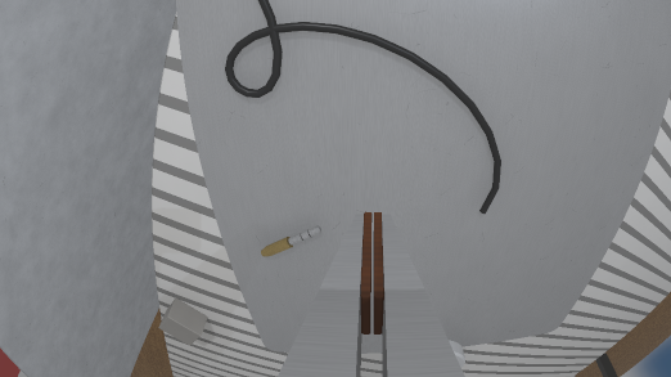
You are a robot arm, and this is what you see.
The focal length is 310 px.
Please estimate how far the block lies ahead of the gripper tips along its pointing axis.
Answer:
Close to 9.5 centimeters.
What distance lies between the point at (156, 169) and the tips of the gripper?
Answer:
21.5 centimeters, roughly.
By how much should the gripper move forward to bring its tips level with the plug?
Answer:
About 11.6 centimeters along the axis.
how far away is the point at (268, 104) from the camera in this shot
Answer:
I'd say 19.5 centimeters.
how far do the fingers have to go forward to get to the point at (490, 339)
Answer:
Roughly 14.1 centimeters.
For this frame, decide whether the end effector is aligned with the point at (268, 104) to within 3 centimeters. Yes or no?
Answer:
No.
